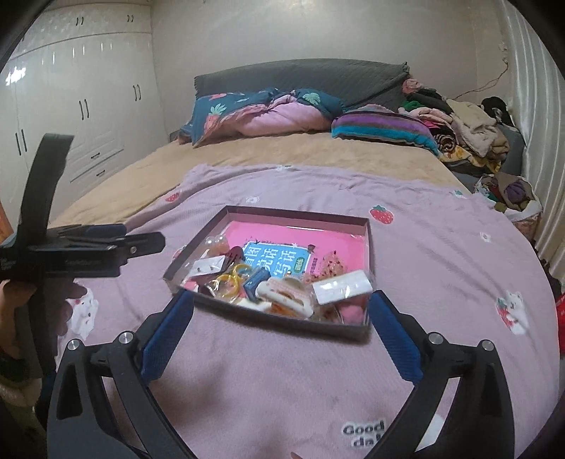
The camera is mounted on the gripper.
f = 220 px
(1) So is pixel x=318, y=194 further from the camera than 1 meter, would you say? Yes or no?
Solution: No
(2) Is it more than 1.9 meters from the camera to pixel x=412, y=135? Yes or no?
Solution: No
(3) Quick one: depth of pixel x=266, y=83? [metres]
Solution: 1.724 meters
